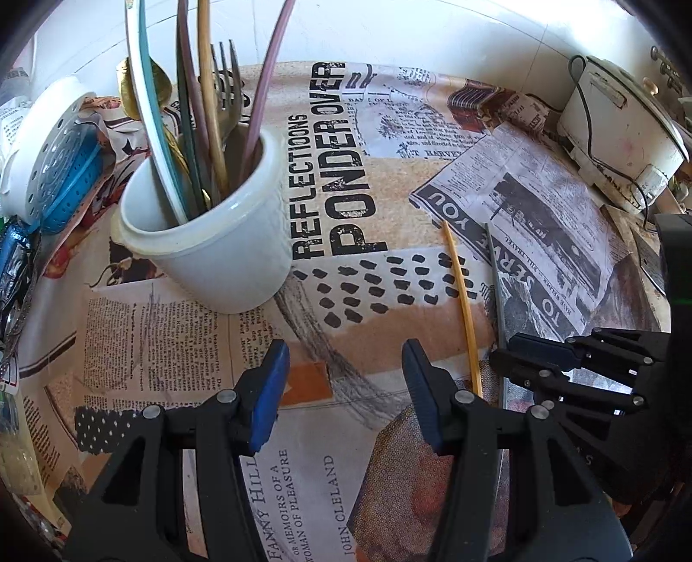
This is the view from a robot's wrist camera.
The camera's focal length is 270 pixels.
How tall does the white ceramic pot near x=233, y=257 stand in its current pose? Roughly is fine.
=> 9 cm
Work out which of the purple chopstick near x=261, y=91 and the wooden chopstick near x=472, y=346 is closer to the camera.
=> The purple chopstick
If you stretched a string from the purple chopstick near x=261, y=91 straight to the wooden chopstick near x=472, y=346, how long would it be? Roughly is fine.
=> 20 cm
